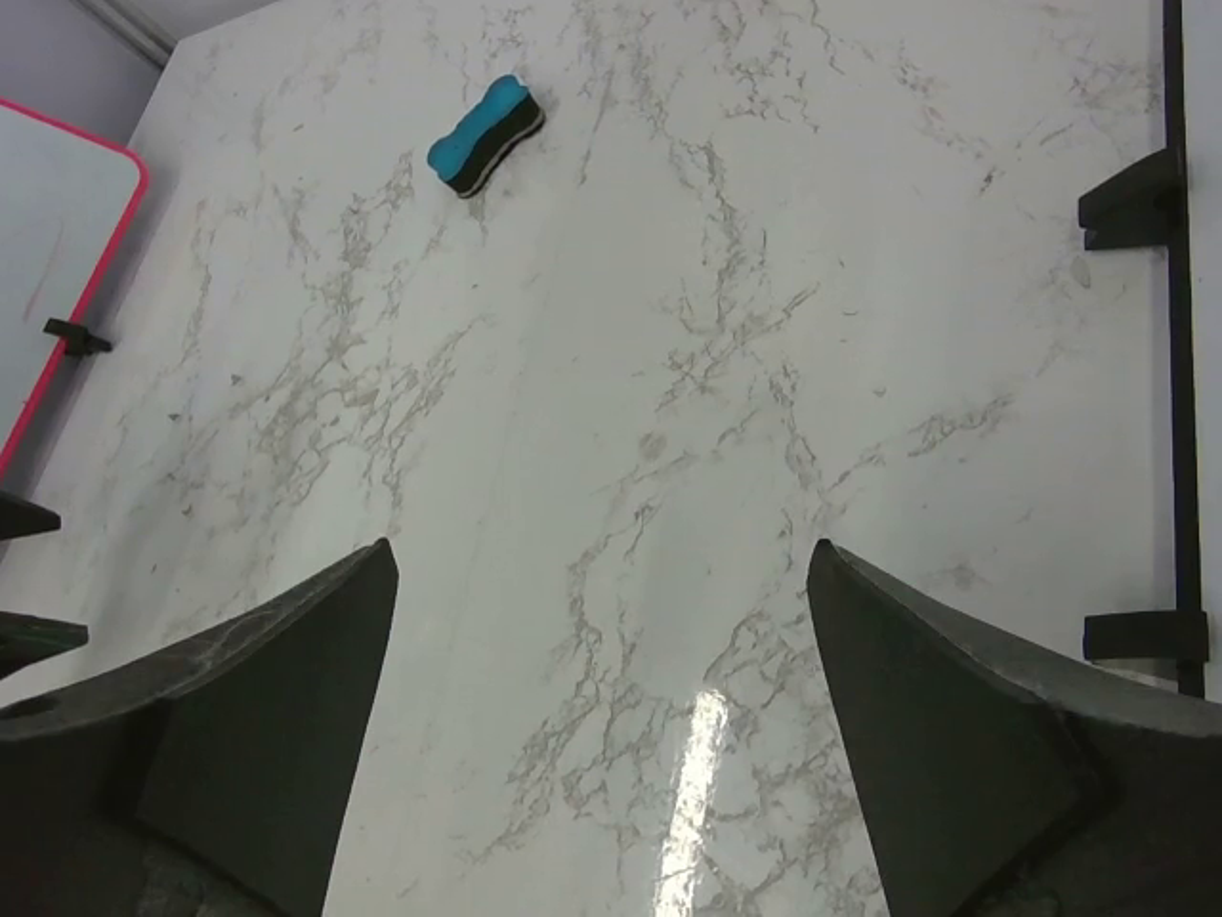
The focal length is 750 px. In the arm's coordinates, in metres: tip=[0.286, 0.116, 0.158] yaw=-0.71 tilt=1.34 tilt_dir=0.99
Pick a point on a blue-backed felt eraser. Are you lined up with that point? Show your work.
Blue-backed felt eraser: pixel (506, 115)
Going straight down, the gripper lands at: (791, 672)
Gap right in the image ≈ -0.123 m
Gap up in the image ≈ 0.319 m
Image right, in the arm's axes = (cos(yaw), sin(yaw)) = (cos(-0.71), sin(-0.71)) = (0.758, -0.652)
Image up, in the arm's axes = (-sin(yaw), cos(yaw)) = (0.652, 0.758)
Move = gap right × image right + gap up × image up = -0.123 × (0.758, -0.652) + 0.319 × (0.652, 0.758) = (0.115, 0.322) m
Target = tip + move = (0.286, 0.116) + (0.115, 0.322) = (0.401, 0.438) m
Distance to move = √(0.115² + 0.322²) = 0.342 m
Lined up (within 0.02 m)? 0.342 ≥ 0.02, so no
